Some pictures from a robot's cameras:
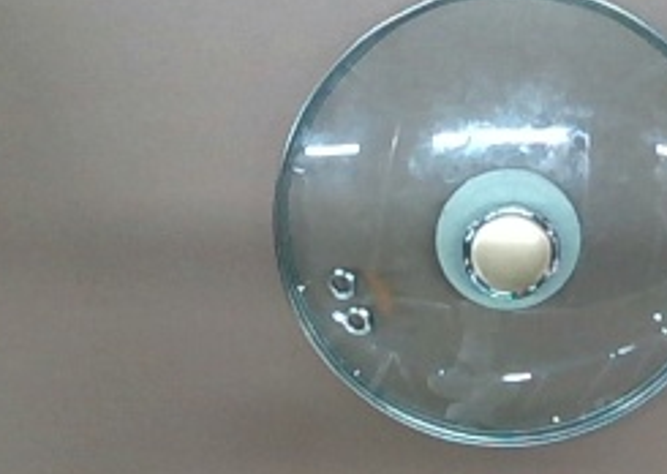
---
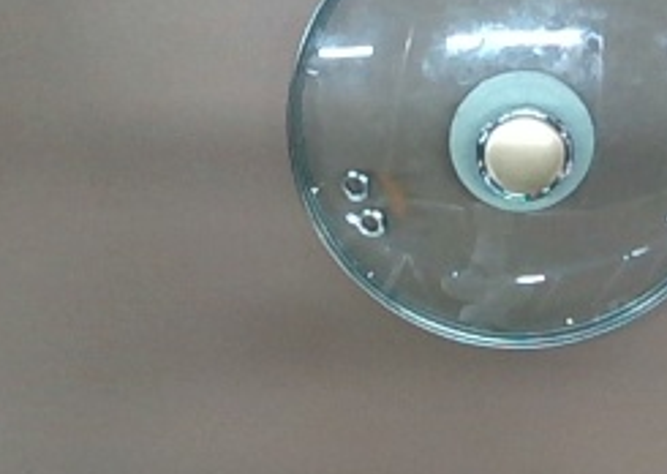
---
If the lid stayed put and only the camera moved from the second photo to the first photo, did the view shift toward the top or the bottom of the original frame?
The top.
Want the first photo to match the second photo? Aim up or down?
Down.
